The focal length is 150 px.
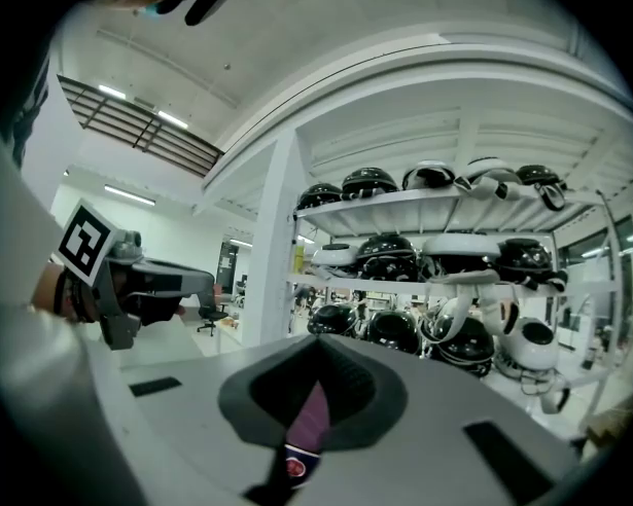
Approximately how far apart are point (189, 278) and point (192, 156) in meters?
3.863

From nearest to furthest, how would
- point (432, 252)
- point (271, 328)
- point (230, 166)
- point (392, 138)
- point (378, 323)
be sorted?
1. point (432, 252)
2. point (378, 323)
3. point (271, 328)
4. point (392, 138)
5. point (230, 166)

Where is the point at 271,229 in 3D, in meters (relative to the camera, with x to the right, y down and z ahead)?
(-0.287, -0.147, 0.960)

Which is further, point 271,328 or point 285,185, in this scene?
point 285,185

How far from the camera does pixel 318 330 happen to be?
88.6 centimetres

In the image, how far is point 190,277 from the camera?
0.477 feet

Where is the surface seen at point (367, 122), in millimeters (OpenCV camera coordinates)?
(394, -1019, 974)

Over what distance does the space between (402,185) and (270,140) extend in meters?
1.311

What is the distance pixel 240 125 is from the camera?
3.300 meters

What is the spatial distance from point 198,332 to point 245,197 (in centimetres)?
294.0

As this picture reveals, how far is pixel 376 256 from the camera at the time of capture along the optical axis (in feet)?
2.170

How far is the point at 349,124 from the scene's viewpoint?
1.021 meters

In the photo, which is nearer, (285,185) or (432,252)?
(432,252)

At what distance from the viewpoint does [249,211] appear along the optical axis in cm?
338.9

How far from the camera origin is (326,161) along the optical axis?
1797 mm

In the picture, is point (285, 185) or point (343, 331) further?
point (285, 185)

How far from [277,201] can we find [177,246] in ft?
12.037

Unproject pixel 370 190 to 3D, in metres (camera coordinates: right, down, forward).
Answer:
(0.259, -0.304, 0.705)

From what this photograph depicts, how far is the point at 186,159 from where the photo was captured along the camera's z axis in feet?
7.650

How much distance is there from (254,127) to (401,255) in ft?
6.642

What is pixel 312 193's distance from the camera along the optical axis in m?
0.921

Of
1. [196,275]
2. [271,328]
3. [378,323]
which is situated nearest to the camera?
[196,275]

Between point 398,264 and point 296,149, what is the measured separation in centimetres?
115.0
